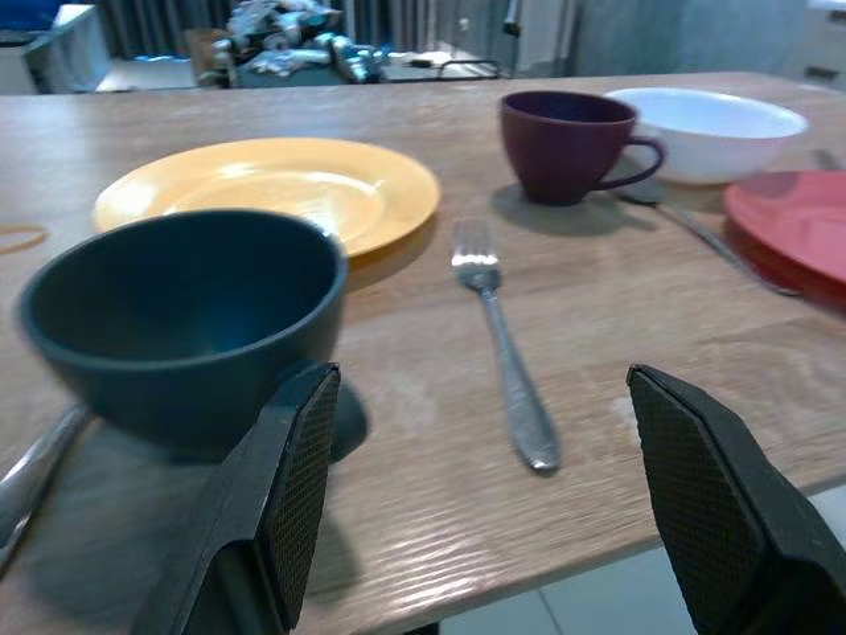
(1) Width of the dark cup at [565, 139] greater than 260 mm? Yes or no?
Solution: No
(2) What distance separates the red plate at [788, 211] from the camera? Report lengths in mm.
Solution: 393 mm
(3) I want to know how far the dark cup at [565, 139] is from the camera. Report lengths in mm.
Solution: 351 mm
